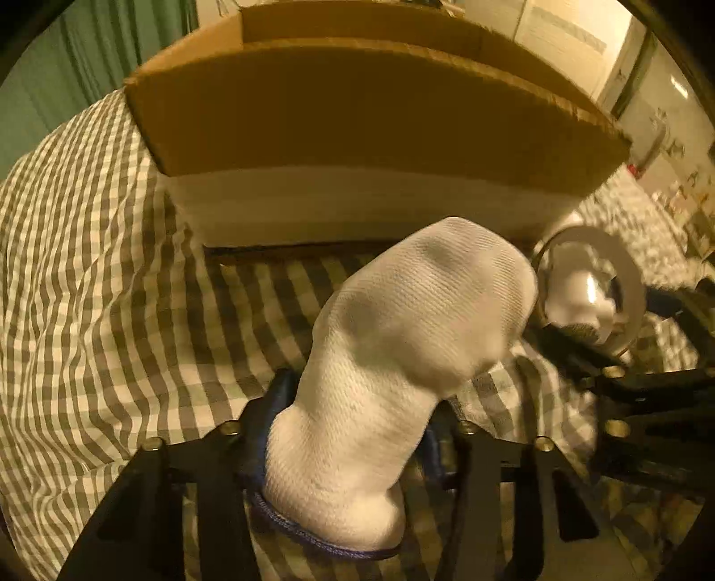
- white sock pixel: 402,340
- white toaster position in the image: not in this picture
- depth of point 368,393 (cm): 7.6
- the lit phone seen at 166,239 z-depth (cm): can't see any lit phone
